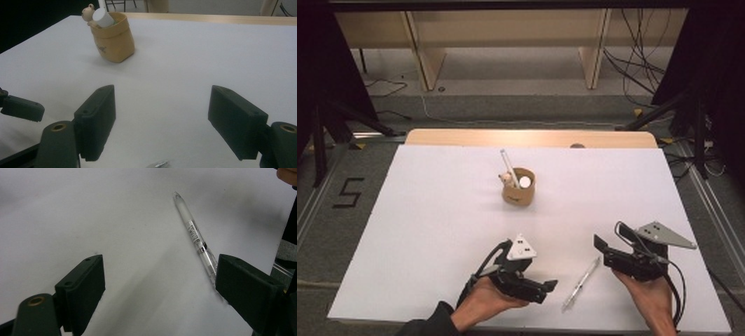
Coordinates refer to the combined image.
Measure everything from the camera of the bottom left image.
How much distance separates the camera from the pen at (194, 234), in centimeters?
Around 17.5 centimeters.
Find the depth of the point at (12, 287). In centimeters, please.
Around 12.2 centimeters.
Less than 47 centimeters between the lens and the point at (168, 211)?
Yes.
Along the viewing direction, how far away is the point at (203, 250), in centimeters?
Around 16.7 centimeters.
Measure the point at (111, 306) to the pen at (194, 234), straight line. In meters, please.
Around 0.117 meters.
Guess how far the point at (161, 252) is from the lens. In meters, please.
Around 0.163 meters.
